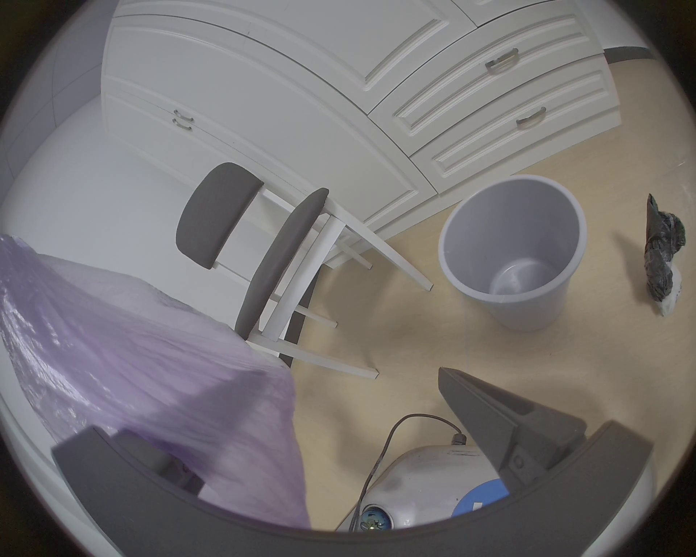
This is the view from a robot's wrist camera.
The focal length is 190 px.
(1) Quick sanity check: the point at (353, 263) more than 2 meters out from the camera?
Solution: nope
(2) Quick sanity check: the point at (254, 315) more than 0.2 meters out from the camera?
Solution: yep
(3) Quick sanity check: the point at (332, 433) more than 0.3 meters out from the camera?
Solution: yep
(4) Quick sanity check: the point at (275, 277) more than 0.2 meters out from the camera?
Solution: yep
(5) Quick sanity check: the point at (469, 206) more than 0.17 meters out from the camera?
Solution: yep
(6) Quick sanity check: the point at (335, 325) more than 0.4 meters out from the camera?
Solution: yep
